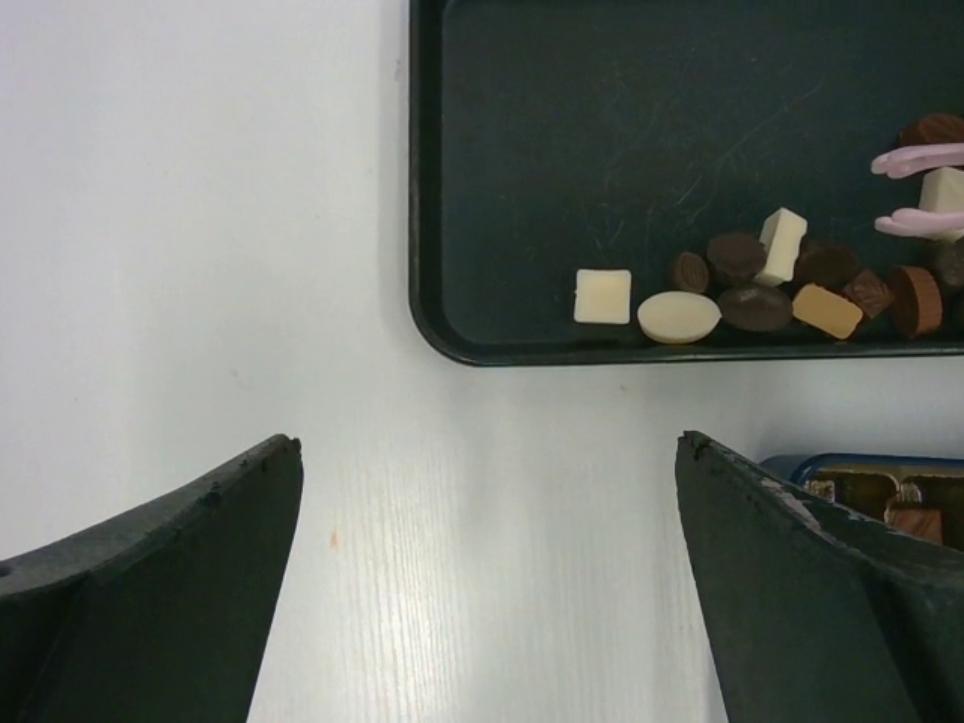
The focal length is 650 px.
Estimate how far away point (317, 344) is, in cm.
34.7
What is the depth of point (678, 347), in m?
0.325
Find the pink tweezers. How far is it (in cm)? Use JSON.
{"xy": [913, 222], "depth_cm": 33.7}
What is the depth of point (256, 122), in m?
0.369
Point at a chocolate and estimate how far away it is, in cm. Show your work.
Position in the image: (753, 305)
Endpoints: (720, 308), (791, 308)
Apparent size = 791 − 720 = 71 px
Actual size ≈ 3.4 cm
Distance = focal length × actual size ÷ apparent size = 650 × 3.4 ÷ 71 = 31.1 cm
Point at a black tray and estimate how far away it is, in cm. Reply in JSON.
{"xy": [624, 124], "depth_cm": 35.9}
